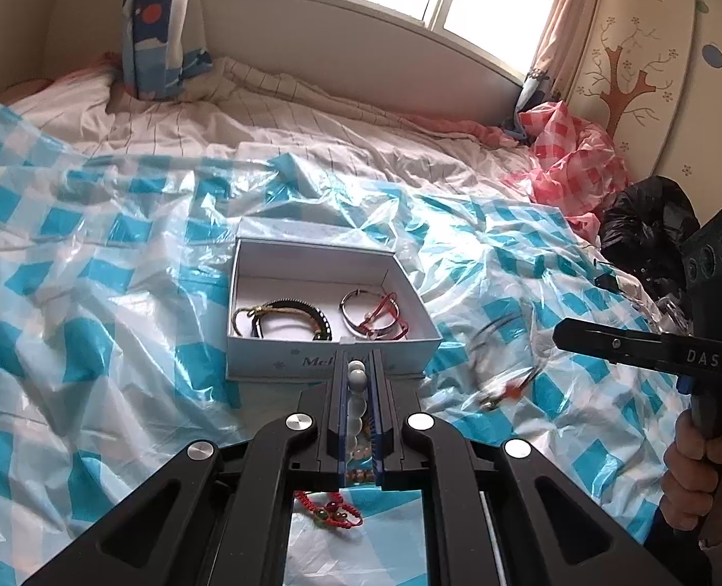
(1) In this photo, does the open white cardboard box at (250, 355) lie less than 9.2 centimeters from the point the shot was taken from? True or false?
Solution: False.
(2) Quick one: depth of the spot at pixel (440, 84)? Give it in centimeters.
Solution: 101.9 centimeters.
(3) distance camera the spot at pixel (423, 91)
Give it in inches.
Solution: 39.9 inches.
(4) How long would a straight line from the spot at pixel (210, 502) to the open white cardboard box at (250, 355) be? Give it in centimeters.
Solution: 17.2 centimeters.
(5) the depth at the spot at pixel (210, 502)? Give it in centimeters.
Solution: 5.6 centimeters.
